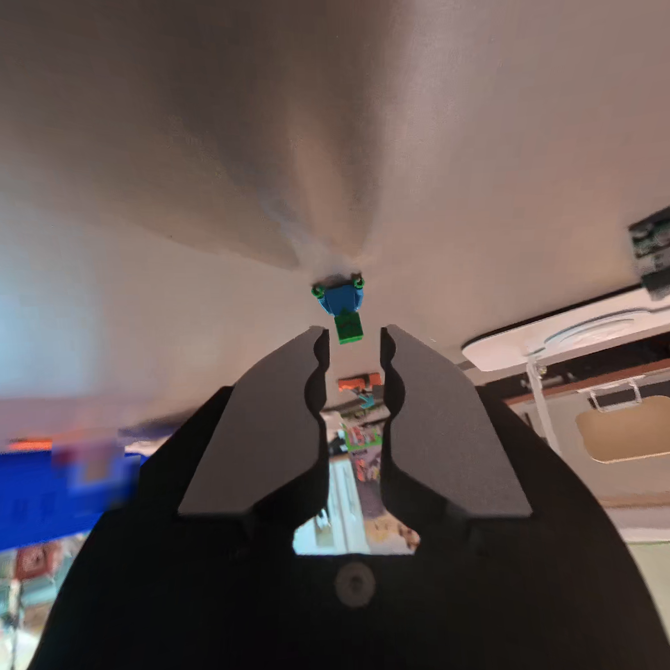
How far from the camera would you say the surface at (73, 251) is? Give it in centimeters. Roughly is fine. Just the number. 12
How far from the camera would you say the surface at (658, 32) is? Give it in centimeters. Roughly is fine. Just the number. 8
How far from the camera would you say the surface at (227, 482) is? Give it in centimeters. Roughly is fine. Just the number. 7
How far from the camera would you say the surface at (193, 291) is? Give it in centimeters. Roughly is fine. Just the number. 15
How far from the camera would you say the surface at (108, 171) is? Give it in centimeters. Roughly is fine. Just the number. 9
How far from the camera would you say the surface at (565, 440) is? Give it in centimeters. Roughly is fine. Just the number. 268
